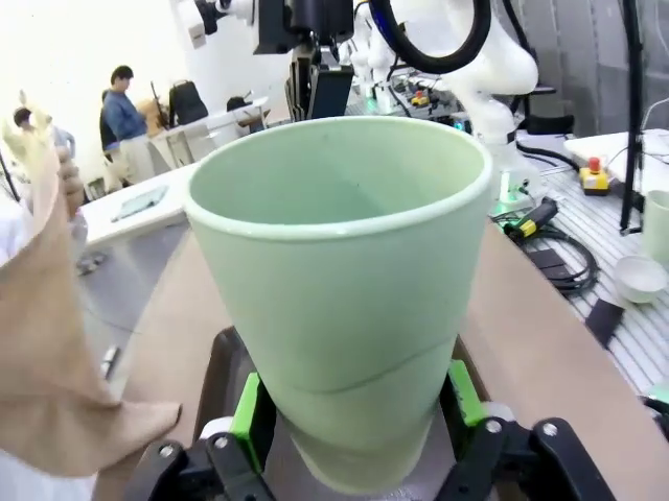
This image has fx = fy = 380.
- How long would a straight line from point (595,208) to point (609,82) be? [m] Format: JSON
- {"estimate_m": 2.90}
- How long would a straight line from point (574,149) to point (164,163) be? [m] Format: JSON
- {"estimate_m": 3.79}
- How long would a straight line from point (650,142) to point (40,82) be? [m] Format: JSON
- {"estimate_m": 6.52}
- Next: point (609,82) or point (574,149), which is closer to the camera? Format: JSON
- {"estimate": "point (574,149)"}
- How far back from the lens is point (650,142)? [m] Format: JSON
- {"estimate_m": 0.93}
